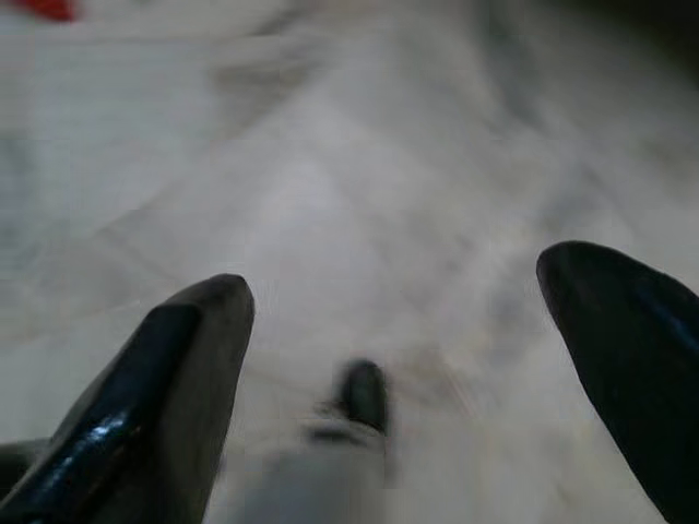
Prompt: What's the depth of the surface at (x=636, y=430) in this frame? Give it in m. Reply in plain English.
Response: It's 0.072 m away.

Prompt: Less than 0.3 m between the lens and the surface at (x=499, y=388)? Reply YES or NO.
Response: NO

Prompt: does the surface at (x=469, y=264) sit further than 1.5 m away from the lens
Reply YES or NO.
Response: NO

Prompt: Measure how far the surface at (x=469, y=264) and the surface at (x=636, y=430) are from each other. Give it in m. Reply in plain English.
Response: roughly 0.641 m

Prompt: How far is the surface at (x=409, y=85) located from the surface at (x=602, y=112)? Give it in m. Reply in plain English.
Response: Estimated: 0.373 m.

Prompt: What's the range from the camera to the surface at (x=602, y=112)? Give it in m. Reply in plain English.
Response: The depth is 0.835 m.

